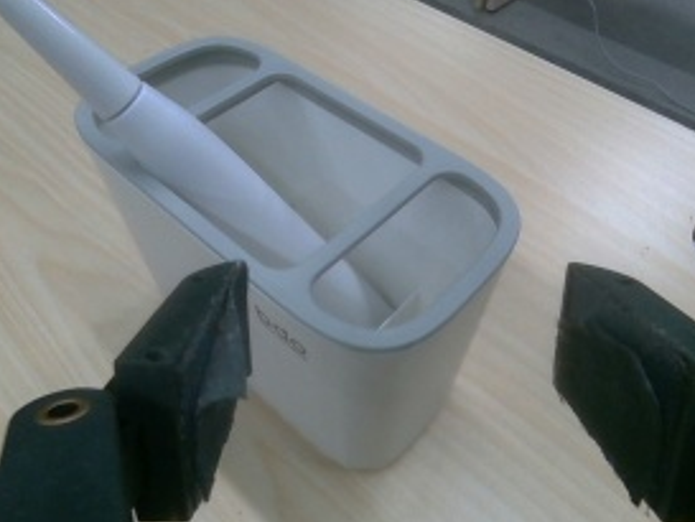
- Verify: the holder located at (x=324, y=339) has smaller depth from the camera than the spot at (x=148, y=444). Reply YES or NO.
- NO
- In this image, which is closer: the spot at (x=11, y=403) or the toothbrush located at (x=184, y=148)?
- the toothbrush located at (x=184, y=148)
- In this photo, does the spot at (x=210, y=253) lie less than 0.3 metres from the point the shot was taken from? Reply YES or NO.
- YES
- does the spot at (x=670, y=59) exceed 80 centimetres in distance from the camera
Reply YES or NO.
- YES
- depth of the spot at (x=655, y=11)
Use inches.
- 64.5 inches
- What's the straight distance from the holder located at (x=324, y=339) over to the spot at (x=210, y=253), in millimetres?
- 43 millimetres
